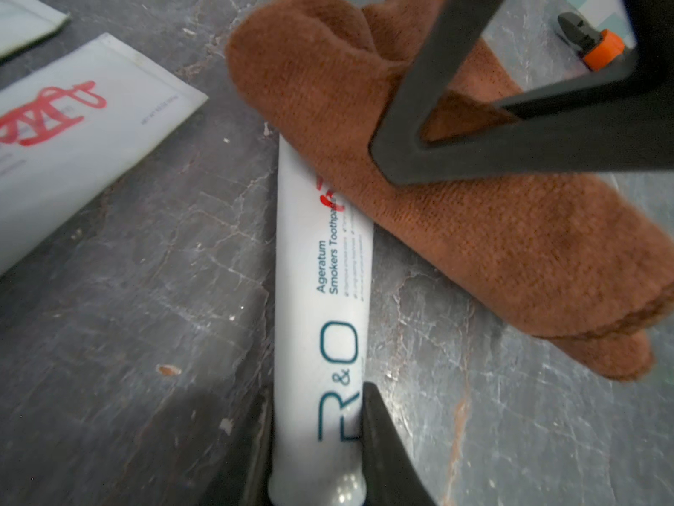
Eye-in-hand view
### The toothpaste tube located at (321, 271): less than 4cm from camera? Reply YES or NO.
NO

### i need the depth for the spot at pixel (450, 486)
About 11.3cm.

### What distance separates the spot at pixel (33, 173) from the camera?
Its depth is about 8.8cm.

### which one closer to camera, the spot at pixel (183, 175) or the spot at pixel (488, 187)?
That's the spot at pixel (488, 187).

